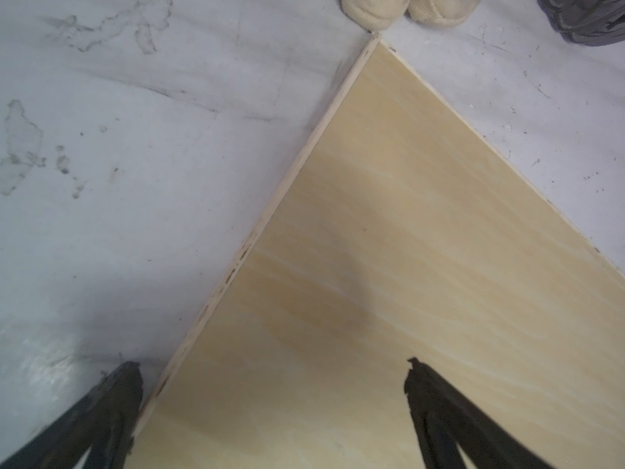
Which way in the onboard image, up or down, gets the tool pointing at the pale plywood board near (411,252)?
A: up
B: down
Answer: A: up
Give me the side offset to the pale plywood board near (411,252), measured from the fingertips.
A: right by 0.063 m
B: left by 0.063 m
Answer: A: right by 0.063 m
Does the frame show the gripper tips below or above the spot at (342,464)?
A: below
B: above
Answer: B: above
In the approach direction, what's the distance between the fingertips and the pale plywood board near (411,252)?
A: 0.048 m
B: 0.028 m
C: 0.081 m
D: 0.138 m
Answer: A: 0.048 m
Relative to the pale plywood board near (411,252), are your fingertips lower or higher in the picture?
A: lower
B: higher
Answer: A: lower
